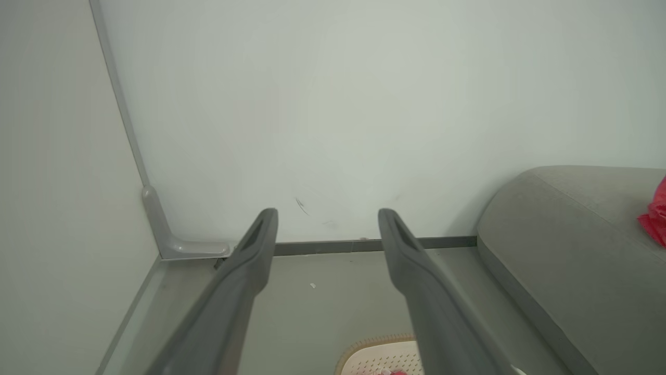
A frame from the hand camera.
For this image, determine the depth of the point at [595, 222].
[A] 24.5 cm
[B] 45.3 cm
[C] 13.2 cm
[B] 45.3 cm
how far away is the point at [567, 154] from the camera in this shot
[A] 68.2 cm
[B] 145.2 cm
[A] 68.2 cm
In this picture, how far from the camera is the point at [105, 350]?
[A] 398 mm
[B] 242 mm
[A] 398 mm
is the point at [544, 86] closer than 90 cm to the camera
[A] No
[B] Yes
[B] Yes
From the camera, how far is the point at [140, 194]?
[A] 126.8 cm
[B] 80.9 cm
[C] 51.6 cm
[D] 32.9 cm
[C] 51.6 cm
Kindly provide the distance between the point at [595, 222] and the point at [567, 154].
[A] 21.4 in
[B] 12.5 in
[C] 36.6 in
[B] 12.5 in
